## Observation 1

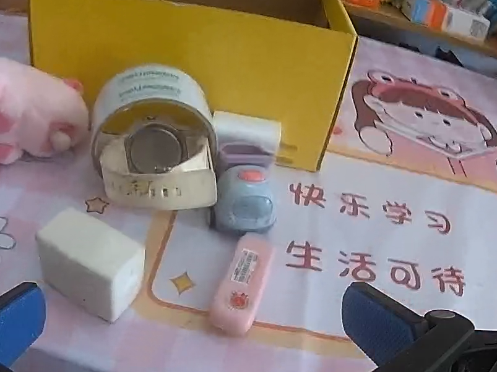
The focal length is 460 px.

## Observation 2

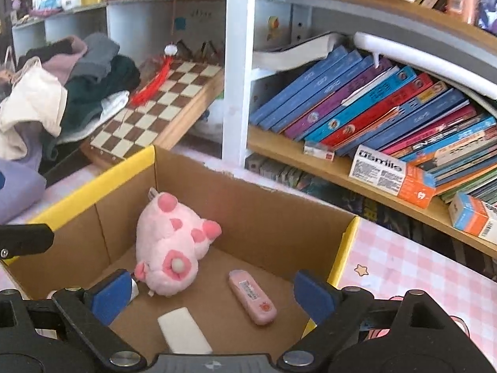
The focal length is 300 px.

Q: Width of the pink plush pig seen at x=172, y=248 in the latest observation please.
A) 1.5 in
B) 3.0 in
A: B
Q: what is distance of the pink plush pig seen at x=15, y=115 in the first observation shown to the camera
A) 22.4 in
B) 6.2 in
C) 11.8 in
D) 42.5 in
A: C
